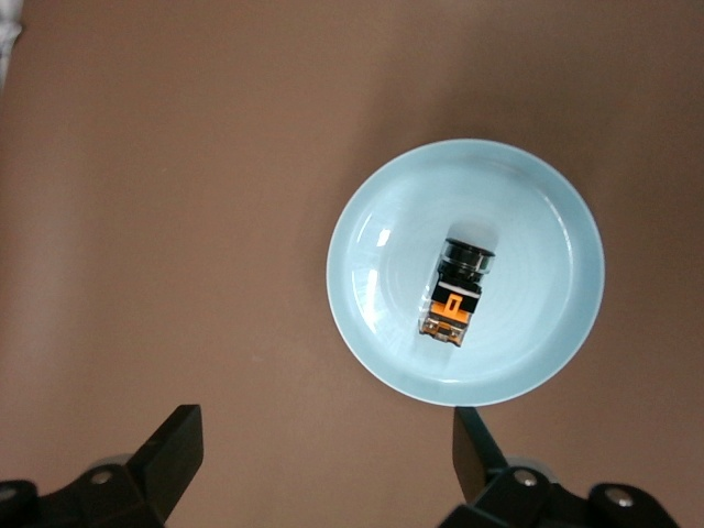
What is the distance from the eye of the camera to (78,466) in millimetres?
385

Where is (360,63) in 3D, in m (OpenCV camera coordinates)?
(0.003, -0.144, 0.297)

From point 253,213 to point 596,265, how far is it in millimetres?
244

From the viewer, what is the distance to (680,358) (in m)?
0.296

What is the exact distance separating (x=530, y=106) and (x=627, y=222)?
10.3 cm

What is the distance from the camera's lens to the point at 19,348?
0.374 meters

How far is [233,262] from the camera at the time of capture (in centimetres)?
33.3

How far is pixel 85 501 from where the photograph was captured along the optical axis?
0.314ft

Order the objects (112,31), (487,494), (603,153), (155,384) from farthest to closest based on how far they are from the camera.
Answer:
(155,384)
(112,31)
(603,153)
(487,494)

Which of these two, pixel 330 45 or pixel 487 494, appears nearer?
pixel 487 494

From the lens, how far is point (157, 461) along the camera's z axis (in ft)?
0.382

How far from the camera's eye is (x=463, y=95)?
0.290 m

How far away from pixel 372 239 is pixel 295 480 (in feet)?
0.700

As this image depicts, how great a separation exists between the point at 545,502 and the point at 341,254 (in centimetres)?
22.8

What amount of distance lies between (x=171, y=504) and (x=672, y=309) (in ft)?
1.061

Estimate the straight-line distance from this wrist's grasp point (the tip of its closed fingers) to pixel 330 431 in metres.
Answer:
0.192

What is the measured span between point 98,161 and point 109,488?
310mm

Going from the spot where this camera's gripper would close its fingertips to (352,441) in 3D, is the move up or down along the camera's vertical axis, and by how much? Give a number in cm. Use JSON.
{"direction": "down", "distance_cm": 7.7}

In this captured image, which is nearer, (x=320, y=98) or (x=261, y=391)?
(x=320, y=98)

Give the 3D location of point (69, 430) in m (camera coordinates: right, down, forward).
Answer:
(-0.257, 0.146, 0.380)

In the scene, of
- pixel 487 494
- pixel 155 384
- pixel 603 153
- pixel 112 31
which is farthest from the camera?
pixel 155 384

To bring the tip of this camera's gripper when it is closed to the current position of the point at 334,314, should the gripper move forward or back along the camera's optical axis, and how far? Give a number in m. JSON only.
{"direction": "forward", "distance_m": 0.145}

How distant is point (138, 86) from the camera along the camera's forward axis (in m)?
0.322

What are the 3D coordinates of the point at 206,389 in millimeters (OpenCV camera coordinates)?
(-124, 101, 354)

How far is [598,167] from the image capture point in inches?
11.23

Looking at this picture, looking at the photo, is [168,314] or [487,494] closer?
[487,494]

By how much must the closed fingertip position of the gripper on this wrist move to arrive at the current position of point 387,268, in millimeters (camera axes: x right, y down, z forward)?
(34, -62, 146)
